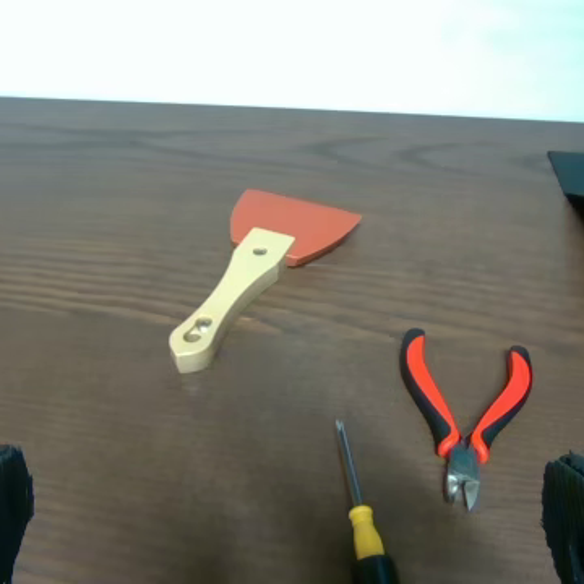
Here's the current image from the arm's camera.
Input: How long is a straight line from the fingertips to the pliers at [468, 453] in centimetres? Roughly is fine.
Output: About 19 centimetres.
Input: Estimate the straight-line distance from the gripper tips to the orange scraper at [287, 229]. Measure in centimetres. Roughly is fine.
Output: About 30 centimetres.
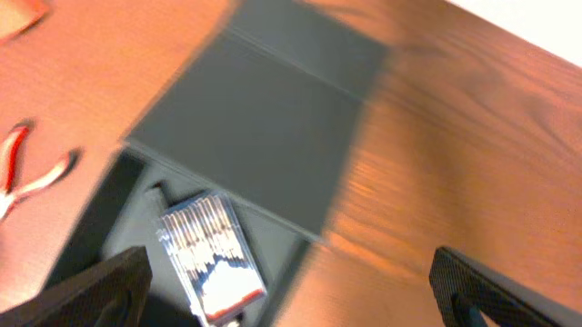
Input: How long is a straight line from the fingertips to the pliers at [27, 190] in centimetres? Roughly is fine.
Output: About 35 centimetres.
